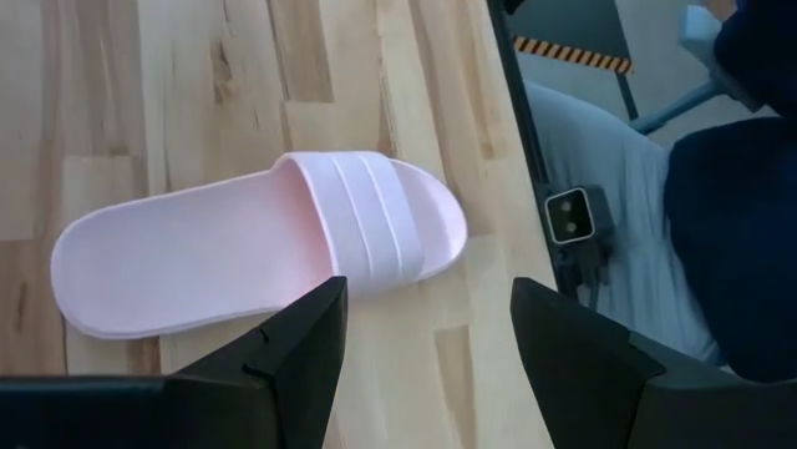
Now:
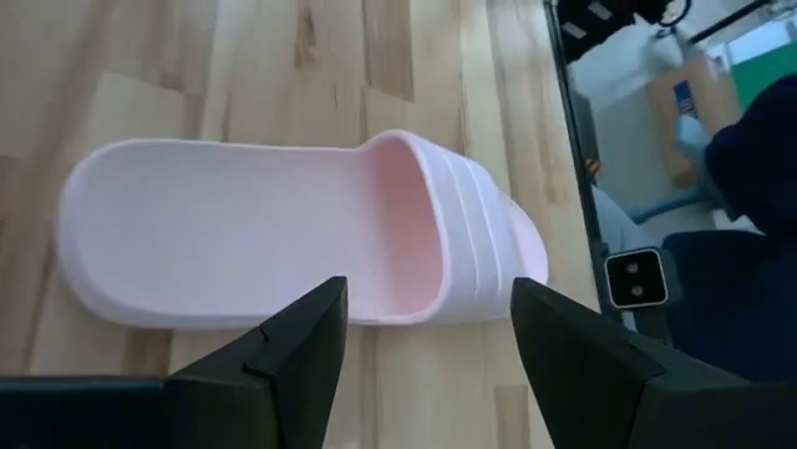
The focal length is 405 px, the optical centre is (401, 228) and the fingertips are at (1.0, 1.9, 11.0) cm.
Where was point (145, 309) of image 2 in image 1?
[129, 331]
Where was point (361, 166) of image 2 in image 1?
[274, 185]
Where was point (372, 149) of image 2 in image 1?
[279, 169]
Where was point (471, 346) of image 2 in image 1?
[408, 302]
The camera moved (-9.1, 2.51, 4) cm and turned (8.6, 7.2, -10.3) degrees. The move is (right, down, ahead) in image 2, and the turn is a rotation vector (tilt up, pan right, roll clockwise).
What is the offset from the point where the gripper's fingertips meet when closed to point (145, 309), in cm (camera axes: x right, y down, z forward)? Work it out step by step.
Same point in image 1: (129, 331)
Lens distortion: small
Without the rotation = (129, 331) rotated by (-8.6, -7.2, 10.3) degrees = (10, 349)
Shift in x = 10 - 145 = -135 px
Pixels from centre = 10 - 401 = -391 px
Depth = (focal length * move right - pixels from centre * move ahead) / shift = (405 * (-9.1) - (-391) * 4) / (-135) = (-3685.5 - (-1564)) / (-135) = -2121.5 / (-135) = 15.7 cm
Right of the camera = (x - centre x) * depth / focal length = (145 - 401) * 15.7 / 405 = -9.9 cm
Down from the camera = (y - centre y) * depth / focal length = (309 - 228) * 15.7 / 405 = 3.1 cm
From the fingertips = (right, down, depth) - fingertips = (-9.9, 3.1, 15.7) - (1.0, 1.9, 11.0) = (-10.9, 1.2, 4.7) cm
Between the fingers? no
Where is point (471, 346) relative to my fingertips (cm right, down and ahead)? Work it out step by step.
Same point in image 1: (408, 302)
Lens distortion: small
Without the rotation = (408, 302) rotated by (-8.6, -7.2, 10.3) degrees = (337, 363)
Shift in x = 337 - 471 = -134 px
Pixels from centre = 337 - 401 = -64 px
Depth = (focal length * move right - pixels from centre * move ahead) / shift = (405 * (-9.1) - (-64) * 4) / (-134) = (-3685.5 - (-256)) / (-134) = -3429.5 / (-134) = 25.6 cm
Right of the camera = (x - centre x) * depth / focal length = (471 - 401) * 25.6 / 405 = 4.4 cm
Down from the camera = (y - centre y) * depth / focal length = (346 - 228) * 25.6 / 405 = 7.5 cm
From the fingertips = (right, down, depth) - fingertips = (4.4, 7.5, 25.6) - (1.0, 1.9, 11.0) = (3.4, 5.6, 14.6) cm
Between the fingers? no
